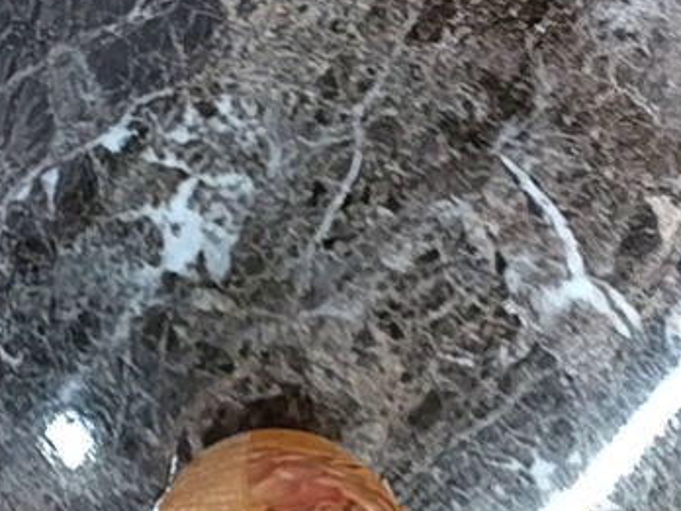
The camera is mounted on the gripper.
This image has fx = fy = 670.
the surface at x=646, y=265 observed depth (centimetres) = 20.3
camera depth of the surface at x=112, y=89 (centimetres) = 18.2
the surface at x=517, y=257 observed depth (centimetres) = 19.7
